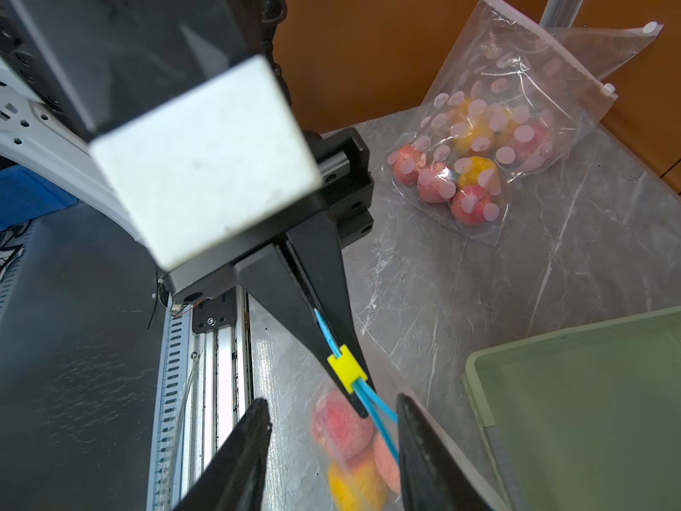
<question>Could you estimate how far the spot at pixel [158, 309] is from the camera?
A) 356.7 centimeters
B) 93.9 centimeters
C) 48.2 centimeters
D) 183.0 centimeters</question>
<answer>C</answer>
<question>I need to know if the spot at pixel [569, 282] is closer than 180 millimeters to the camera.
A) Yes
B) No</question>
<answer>B</answer>
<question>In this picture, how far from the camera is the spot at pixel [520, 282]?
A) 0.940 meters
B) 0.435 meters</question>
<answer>B</answer>
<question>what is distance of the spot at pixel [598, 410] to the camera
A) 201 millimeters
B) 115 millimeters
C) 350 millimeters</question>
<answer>C</answer>
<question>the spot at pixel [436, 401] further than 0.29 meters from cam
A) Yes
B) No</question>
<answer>A</answer>
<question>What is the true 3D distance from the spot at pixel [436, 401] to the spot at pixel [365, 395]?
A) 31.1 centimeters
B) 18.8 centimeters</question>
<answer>A</answer>
